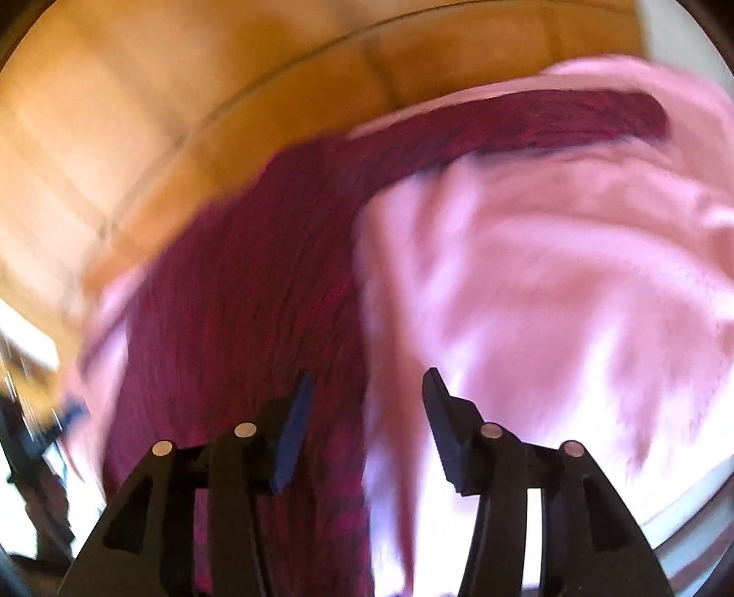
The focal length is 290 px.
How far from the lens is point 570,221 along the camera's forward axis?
0.547 feet

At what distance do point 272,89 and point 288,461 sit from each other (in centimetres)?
58.8

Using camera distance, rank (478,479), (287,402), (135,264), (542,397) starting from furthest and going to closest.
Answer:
(135,264), (542,397), (287,402), (478,479)

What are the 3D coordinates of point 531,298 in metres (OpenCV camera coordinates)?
(0.101, -0.001, 0.158)

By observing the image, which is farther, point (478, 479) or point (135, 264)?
point (135, 264)

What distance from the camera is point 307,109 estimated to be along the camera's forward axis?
471mm

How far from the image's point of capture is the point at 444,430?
84mm

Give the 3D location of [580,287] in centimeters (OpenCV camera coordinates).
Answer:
(13.0, -0.8, 14.2)

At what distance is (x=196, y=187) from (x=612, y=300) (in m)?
0.715

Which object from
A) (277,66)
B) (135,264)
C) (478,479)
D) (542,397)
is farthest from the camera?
(135,264)

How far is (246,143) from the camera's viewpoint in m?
0.498

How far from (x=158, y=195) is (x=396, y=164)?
1.923 feet

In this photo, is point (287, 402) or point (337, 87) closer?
point (287, 402)

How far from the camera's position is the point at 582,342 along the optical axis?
0.423 ft

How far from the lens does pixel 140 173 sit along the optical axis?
464 mm

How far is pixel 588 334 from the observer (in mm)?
128

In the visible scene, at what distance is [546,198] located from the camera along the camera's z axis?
0.187 meters

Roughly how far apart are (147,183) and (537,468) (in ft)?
2.528

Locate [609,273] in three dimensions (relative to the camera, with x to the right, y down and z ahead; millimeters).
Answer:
(148, -17, 131)

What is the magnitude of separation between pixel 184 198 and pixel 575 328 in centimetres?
73.0

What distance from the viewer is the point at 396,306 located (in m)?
0.176

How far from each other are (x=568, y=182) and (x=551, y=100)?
19.0 cm

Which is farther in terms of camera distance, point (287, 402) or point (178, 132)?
point (178, 132)
